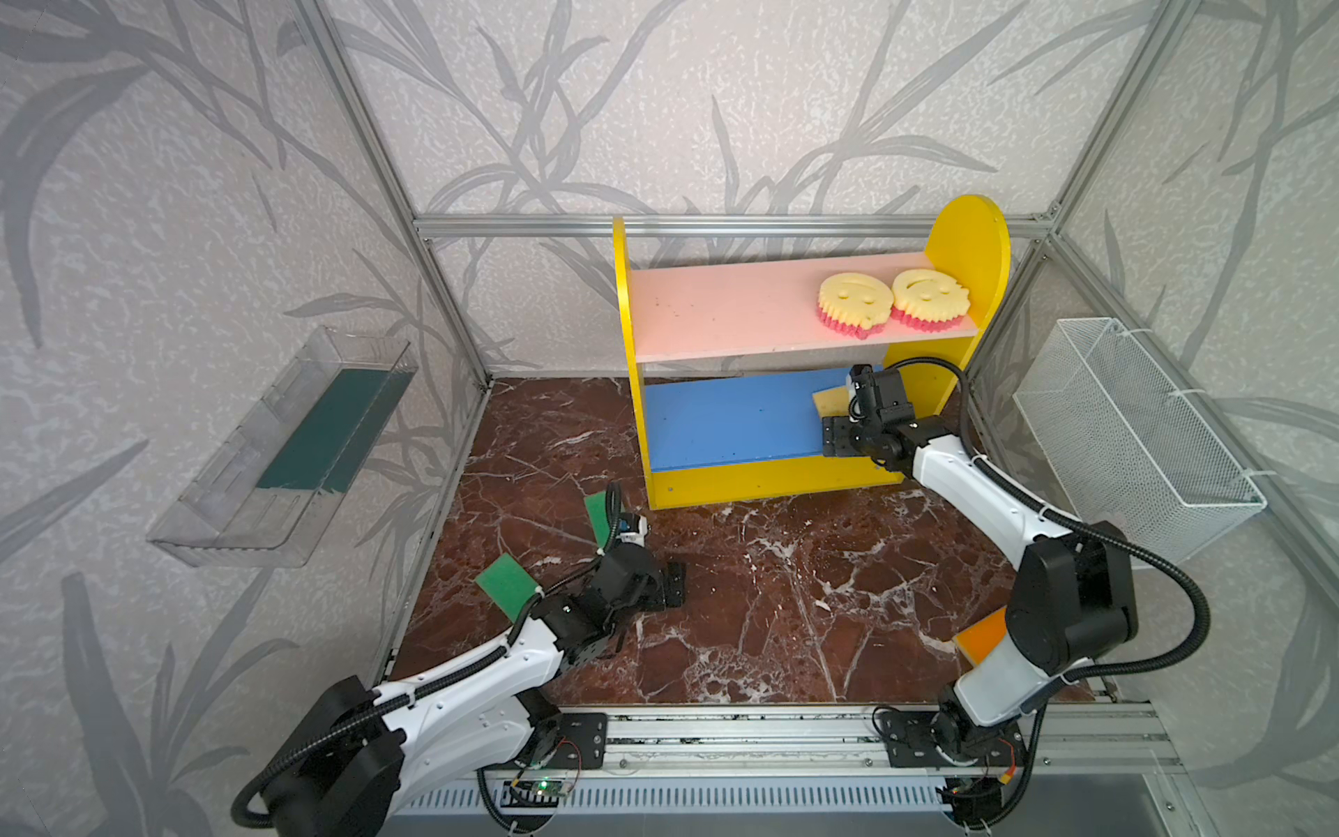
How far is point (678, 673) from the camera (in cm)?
81.6
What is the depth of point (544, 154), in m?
0.888
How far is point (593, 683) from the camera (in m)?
0.808
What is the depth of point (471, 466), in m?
1.076
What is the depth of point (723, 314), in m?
0.749
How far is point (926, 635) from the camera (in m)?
0.854
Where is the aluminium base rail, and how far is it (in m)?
(826, 759), 0.740 m
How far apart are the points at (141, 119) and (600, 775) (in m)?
0.936
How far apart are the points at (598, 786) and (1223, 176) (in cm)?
118.0
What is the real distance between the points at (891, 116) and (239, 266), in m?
0.958
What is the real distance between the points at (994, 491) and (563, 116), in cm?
84.1
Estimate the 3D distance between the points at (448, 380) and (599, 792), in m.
0.857
